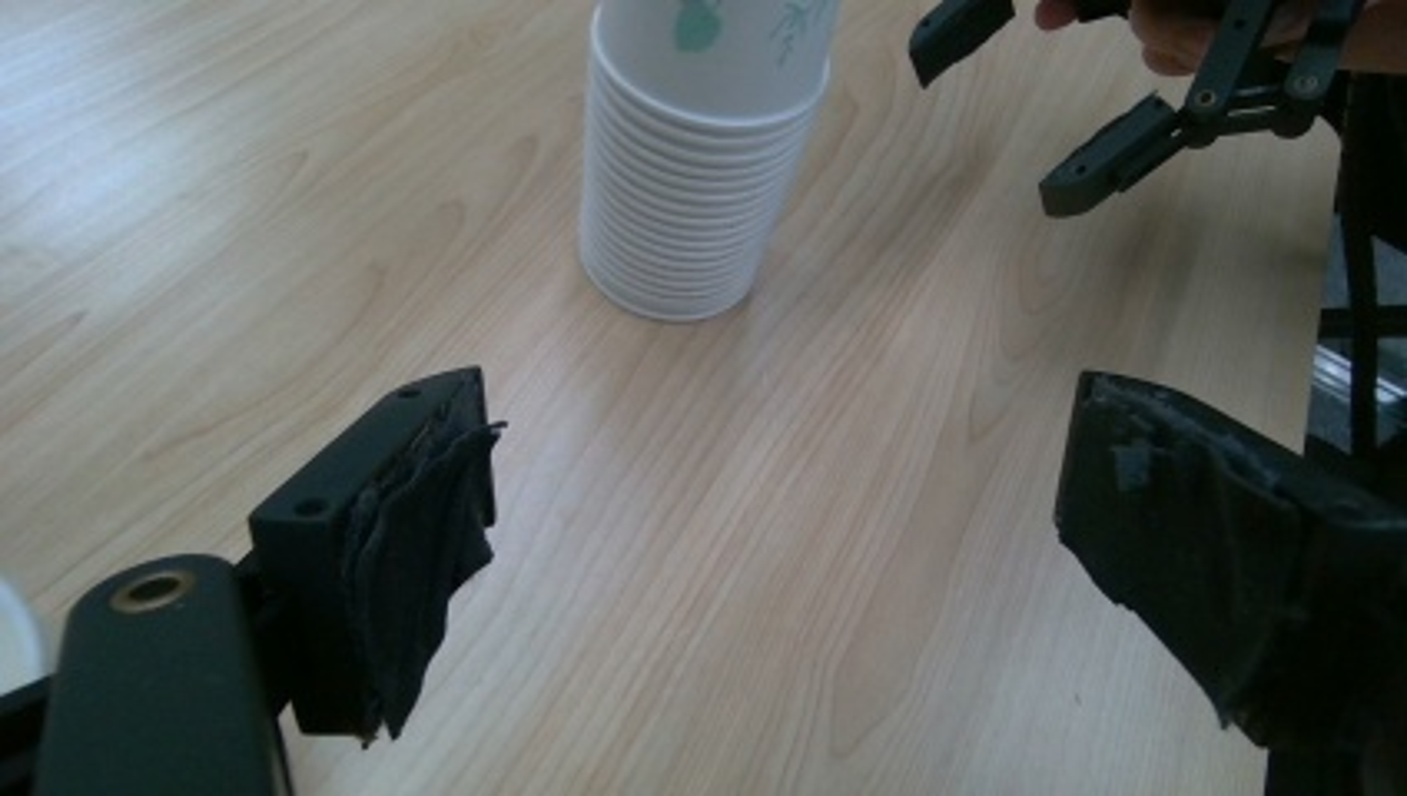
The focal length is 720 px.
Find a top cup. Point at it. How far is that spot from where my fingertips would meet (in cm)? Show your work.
Where the fingertips would meet: at (767, 410), depth ≈ 11.2 cm
Top cup: at (725, 58), depth ≈ 18.3 cm
Ahead = object depth − fingertip depth = 18.3 − 11.2 = 7.1 cm
Right of the fingertips ≈ -0.4 cm
Down from the fingertips ≈ -8.9 cm
Total distance = √(ahead² + right² + down²) = √(7.1² + (-0.4)² + (-8.9)²) = 11.4 cm
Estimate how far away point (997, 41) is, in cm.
41.6
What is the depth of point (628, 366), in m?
0.27
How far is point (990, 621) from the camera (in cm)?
24.1
